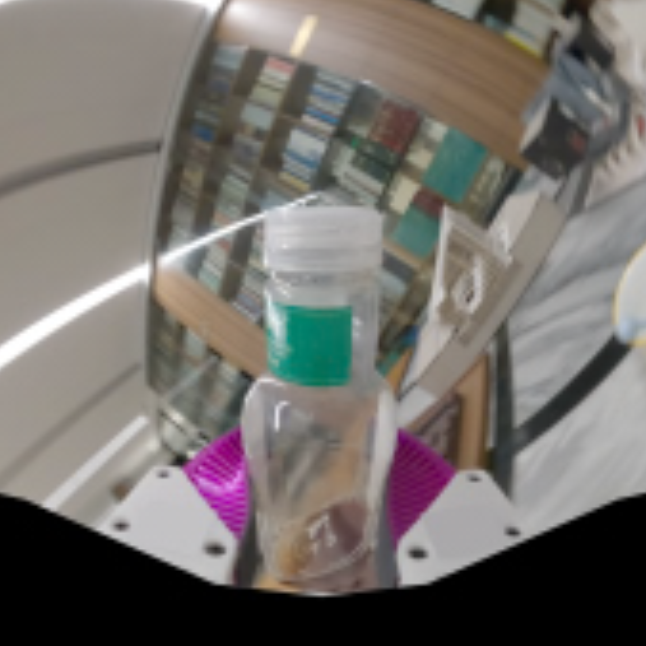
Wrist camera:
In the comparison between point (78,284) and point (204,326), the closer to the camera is point (78,284).
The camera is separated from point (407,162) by 6.3 ft.
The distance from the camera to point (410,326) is 8.2 ft.
